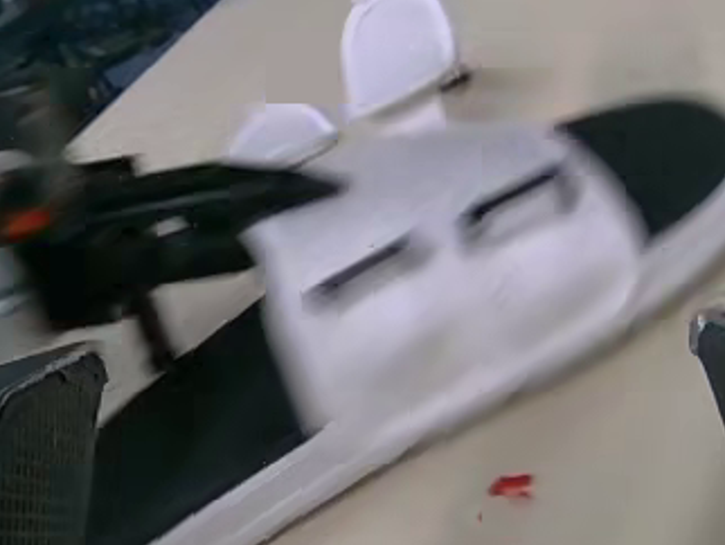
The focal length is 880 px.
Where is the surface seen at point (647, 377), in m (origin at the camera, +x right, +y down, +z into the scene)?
(0.077, 0.028, 0.240)

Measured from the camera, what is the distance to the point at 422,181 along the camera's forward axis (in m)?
0.26

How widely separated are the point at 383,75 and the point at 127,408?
0.16 meters

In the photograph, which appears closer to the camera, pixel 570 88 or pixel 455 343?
pixel 455 343

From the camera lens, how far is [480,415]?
10.29 inches

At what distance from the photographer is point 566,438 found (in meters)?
0.24

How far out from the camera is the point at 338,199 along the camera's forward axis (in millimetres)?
266

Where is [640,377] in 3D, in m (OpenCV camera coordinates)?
(0.076, 0.029, 0.241)

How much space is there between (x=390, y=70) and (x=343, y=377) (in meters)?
0.14

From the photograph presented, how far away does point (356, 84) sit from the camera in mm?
340

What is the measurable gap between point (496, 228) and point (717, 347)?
147 mm

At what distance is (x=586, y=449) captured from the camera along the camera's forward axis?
0.23m

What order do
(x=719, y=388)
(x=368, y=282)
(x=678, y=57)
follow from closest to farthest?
(x=719, y=388) < (x=368, y=282) < (x=678, y=57)

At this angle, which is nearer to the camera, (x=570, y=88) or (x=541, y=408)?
(x=541, y=408)

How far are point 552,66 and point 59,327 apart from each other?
254 mm

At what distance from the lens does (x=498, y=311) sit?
0.24 m

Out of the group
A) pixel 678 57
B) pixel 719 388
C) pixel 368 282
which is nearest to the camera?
pixel 719 388

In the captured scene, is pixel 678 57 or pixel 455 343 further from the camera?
pixel 678 57

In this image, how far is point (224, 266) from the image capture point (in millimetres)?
273

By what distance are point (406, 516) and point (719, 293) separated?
0.354 ft

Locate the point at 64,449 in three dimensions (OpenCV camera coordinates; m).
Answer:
(-0.030, 0.018, 0.088)

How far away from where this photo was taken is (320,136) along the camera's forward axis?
0.37m
